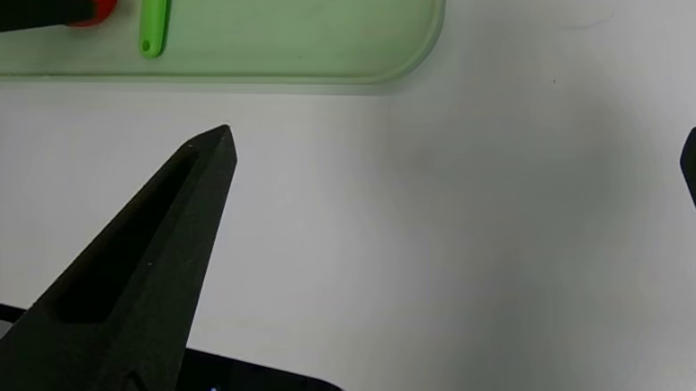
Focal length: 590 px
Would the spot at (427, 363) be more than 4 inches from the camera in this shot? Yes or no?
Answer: Yes
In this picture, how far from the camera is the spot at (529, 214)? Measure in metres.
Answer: 0.244 metres
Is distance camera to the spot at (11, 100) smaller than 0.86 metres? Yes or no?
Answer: Yes
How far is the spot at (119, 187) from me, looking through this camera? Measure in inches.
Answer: 13.8 inches
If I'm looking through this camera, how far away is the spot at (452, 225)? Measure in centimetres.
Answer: 25.9 centimetres
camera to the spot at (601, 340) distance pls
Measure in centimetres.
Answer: 22.8 centimetres
